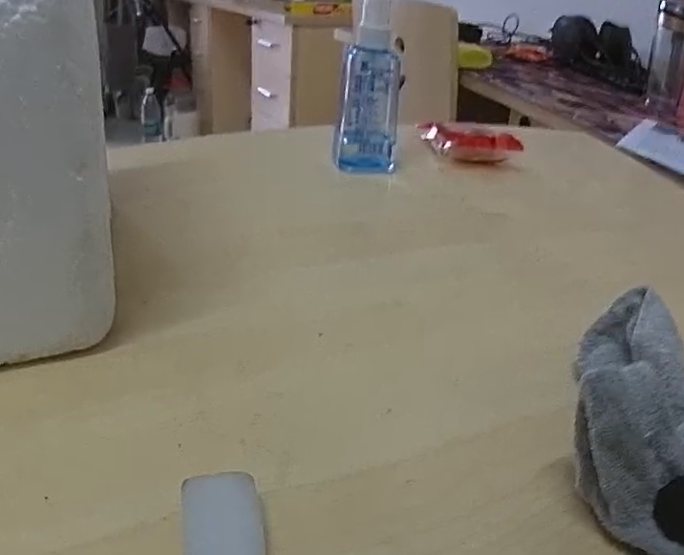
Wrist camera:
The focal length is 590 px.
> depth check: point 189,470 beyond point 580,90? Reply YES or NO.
NO
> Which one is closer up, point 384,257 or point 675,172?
point 384,257
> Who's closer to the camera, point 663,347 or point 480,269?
point 663,347
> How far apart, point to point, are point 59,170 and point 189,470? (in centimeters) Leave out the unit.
10.8
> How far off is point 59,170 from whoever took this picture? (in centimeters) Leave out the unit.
17.7
